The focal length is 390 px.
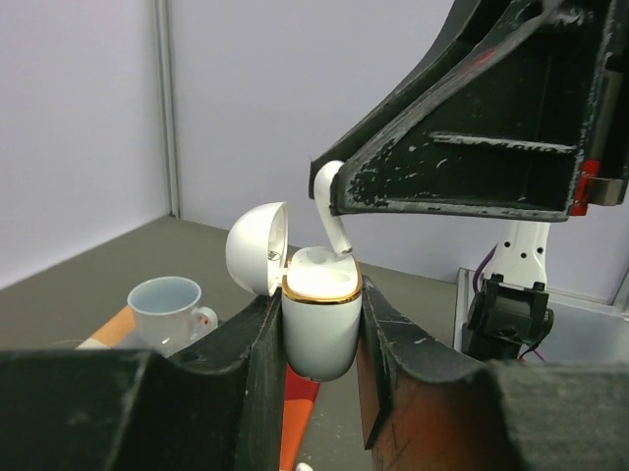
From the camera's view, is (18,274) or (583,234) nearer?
(18,274)

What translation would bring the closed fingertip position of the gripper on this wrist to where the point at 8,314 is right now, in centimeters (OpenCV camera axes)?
(-46.4, 9.8, 41.6)

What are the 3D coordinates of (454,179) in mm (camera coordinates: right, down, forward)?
(44, -19, 125)

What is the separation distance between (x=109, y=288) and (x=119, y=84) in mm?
430

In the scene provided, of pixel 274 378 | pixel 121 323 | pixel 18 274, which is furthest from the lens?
pixel 18 274

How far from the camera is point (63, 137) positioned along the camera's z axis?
69.6 centimetres

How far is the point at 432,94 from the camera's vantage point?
0.12 metres

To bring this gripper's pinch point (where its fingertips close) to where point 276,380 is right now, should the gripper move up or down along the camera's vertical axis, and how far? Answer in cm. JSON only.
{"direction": "down", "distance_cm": 2.1}

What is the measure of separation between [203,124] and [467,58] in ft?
2.86

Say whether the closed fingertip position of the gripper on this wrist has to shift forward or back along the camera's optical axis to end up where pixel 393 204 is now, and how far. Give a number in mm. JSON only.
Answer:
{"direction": "back", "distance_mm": 29}

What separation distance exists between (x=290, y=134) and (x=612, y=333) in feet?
2.33

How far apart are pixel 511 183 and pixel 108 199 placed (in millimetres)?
864

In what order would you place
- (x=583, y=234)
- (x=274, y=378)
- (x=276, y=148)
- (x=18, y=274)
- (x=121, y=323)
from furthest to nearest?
(x=276, y=148) → (x=583, y=234) → (x=18, y=274) → (x=121, y=323) → (x=274, y=378)

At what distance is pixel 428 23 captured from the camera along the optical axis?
676 millimetres

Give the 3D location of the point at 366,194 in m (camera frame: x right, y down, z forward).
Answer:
(0.014, -0.013, 0.117)

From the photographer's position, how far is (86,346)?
488 mm

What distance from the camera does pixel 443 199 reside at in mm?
126

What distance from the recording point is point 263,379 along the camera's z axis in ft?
0.28

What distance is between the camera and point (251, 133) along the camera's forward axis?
0.87 m

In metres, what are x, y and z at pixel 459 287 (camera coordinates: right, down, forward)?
(0.274, 0.100, 0.751)

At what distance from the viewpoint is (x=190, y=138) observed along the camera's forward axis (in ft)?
3.06

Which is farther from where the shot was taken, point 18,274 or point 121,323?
point 18,274

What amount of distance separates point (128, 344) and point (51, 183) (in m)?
0.38

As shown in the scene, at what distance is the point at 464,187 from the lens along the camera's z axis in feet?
0.42

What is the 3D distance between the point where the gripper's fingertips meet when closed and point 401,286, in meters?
0.62

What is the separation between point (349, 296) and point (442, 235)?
740mm

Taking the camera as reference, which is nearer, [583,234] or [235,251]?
[235,251]
